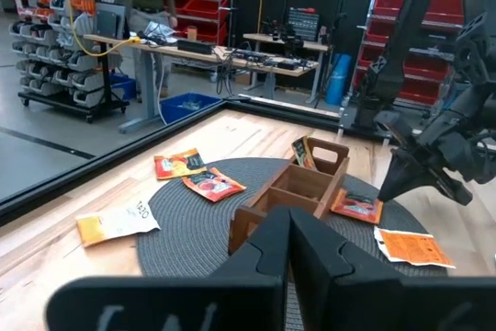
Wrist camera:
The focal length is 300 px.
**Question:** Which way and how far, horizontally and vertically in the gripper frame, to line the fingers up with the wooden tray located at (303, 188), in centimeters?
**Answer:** To center the wooden tray located at (303, 188) on the tool axis, the gripper moves 4.8 centimeters right and 11.8 centimeters down.

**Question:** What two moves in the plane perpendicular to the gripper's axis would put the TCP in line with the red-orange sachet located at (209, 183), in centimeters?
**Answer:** The gripper should go 8.8 centimeters left and 11.4 centimeters down.

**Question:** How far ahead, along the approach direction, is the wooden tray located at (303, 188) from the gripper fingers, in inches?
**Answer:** Something like 11.7 inches.

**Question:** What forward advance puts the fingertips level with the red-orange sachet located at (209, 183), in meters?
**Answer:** Still 0.305 meters.

